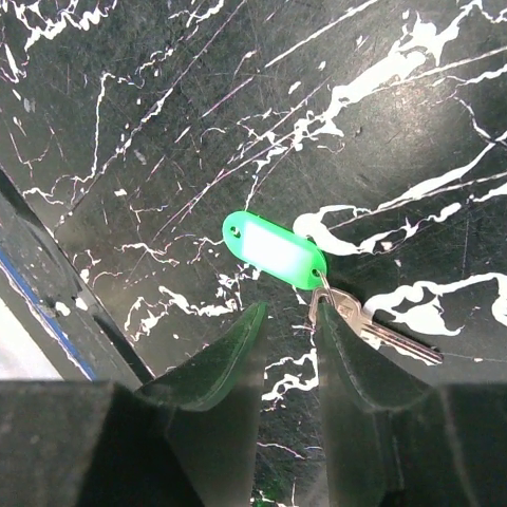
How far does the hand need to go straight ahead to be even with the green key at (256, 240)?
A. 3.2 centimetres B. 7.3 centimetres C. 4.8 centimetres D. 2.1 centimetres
A
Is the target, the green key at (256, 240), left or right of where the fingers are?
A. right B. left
B
